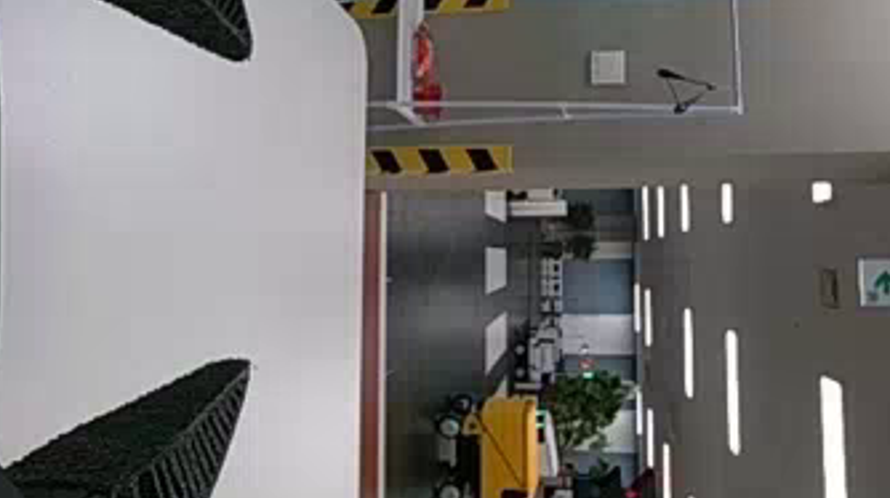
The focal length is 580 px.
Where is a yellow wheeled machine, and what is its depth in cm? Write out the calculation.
Position in the image: (491, 430)
Edge pixels: (456, 452), (539, 452)
Size in the image = 539 − 456 = 83 px
True size ≈ 64.0 cm
Depth = focal length × true size / size in the image = 580 × 64.0 / 83 = 447.2 cm
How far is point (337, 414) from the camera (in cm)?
55.5
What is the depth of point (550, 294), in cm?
1182.7
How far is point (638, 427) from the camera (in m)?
11.12
